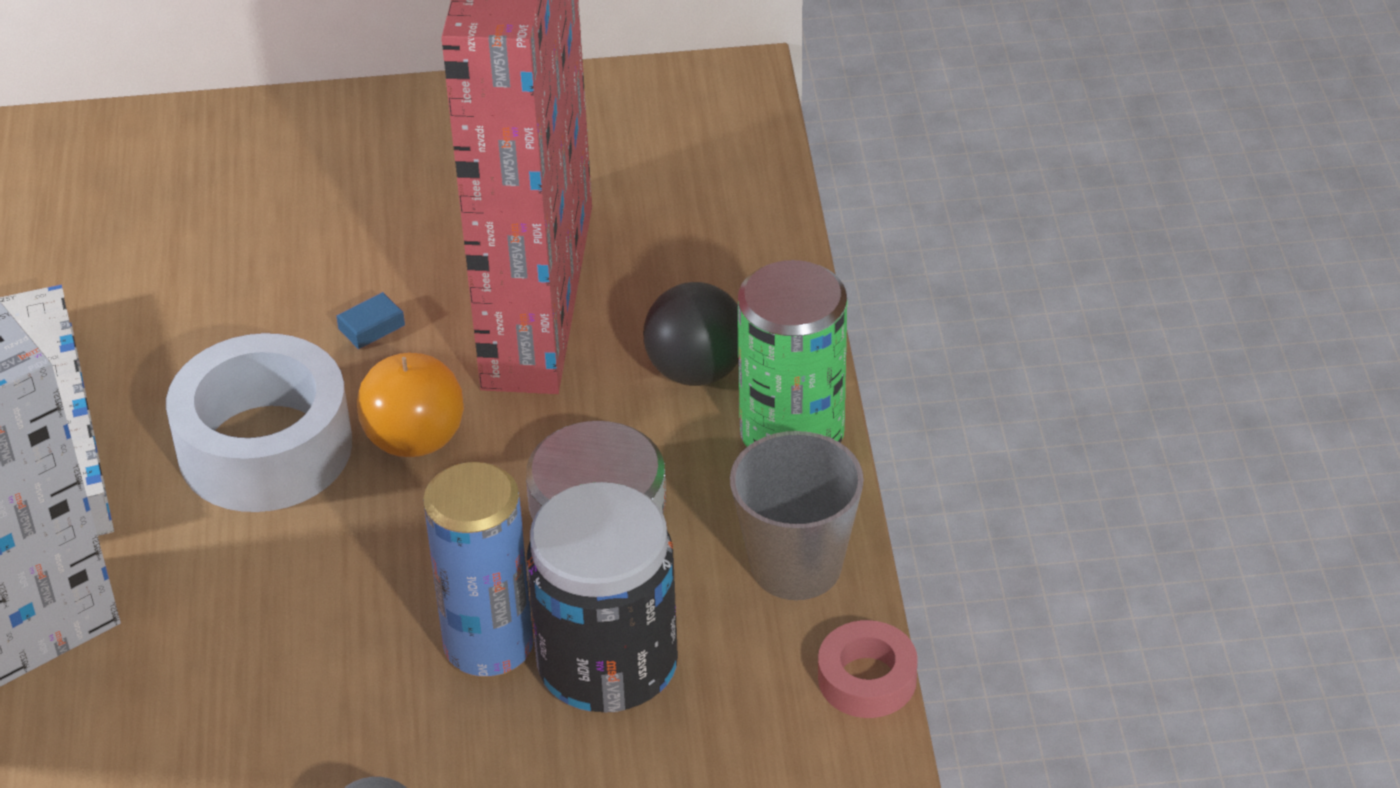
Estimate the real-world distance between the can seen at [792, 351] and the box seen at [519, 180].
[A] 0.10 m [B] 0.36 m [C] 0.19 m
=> C
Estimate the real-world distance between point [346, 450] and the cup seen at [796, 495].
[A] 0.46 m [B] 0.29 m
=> B
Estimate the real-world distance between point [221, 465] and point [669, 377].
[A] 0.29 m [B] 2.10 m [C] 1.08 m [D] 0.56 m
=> A
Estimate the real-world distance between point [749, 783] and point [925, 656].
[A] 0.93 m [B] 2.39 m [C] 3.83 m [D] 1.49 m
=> A
